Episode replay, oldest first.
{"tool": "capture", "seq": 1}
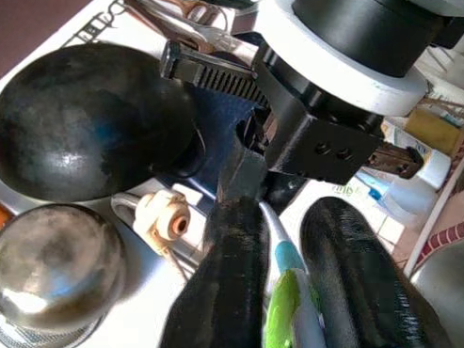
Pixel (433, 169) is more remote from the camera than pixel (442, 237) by 12 cm.
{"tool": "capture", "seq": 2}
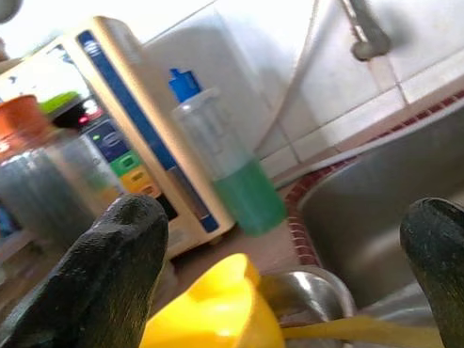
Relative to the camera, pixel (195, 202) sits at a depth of 43 cm.
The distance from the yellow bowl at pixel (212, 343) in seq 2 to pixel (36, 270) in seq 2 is 22 cm.
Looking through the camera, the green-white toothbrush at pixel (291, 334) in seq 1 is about 8 cm away.
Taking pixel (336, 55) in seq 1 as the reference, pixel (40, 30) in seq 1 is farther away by 60 cm.
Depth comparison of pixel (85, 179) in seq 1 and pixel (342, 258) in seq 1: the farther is pixel (85, 179) in seq 1.
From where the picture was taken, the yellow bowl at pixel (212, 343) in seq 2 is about 22 cm away.
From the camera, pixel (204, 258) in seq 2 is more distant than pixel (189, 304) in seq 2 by 22 cm.
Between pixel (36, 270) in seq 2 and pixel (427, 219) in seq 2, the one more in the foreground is pixel (427, 219) in seq 2.
